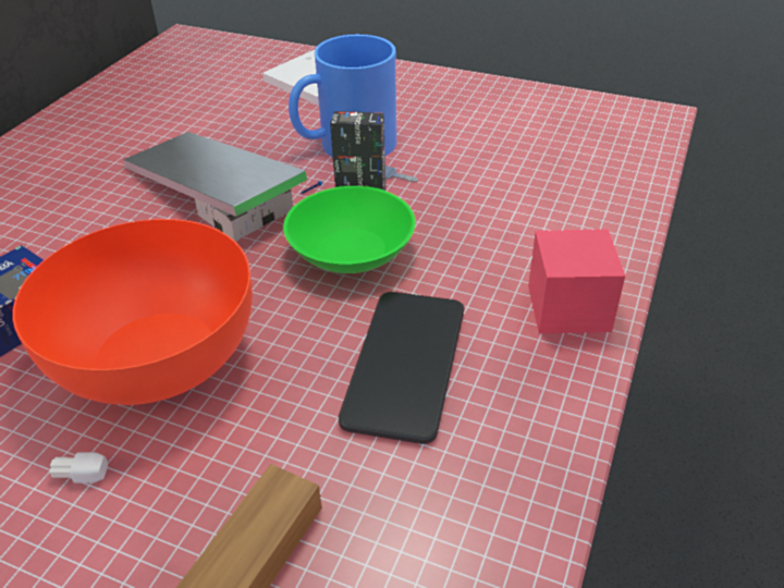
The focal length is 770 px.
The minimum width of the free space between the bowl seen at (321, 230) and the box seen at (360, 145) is 0.009 m.
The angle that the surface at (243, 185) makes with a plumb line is 79°.
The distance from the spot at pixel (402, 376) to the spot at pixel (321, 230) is 0.200 m.
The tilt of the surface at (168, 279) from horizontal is 50°.
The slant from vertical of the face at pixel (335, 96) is 0°.
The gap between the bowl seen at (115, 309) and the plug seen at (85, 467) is 0.034 m.
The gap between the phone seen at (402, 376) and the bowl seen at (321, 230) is 0.024 m.
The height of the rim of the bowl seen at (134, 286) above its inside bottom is 0.070 m.
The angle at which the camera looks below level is 41°.
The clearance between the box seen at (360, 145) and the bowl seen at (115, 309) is 0.155 m.
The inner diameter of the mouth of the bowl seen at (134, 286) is 0.166 m.
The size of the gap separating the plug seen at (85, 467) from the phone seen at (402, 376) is 0.160 m.
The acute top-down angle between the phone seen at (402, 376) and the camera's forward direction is 13°.
